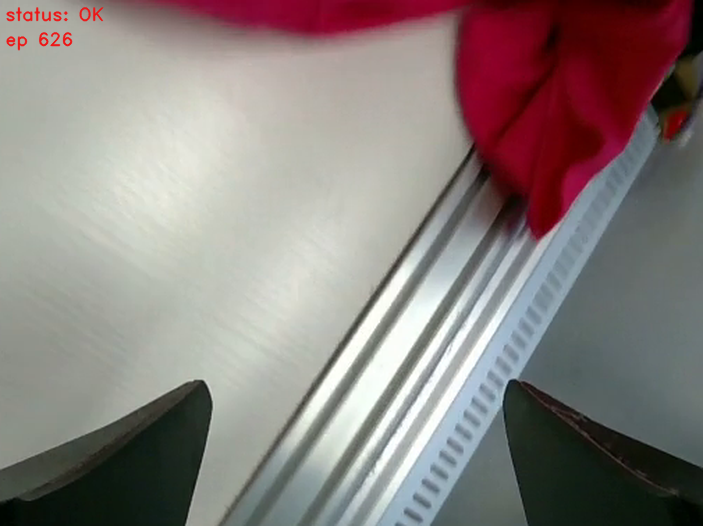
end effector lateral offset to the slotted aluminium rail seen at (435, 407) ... Right by 5.0 centimetres.
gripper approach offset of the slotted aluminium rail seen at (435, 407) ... 10.4 centimetres.
